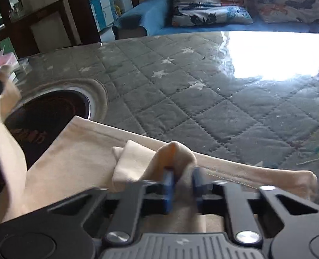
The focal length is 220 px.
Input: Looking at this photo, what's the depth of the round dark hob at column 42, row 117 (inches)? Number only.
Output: 13.6
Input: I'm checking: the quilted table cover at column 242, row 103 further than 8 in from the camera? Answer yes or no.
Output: Yes.
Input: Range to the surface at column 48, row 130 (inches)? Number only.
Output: 12.3
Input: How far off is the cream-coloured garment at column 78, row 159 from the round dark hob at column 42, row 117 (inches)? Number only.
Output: 6.2
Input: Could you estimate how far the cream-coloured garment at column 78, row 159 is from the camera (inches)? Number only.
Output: 9.5
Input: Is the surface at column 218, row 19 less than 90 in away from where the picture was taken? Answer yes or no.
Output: Yes.
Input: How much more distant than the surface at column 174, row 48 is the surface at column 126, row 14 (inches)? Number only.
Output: 35.2
